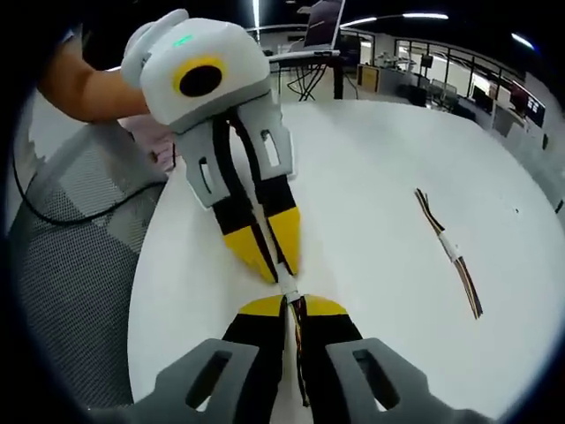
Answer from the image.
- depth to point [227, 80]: 7.6cm.
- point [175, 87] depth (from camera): 6.4cm.
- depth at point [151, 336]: 10.1cm.
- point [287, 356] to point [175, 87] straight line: 17.3cm.
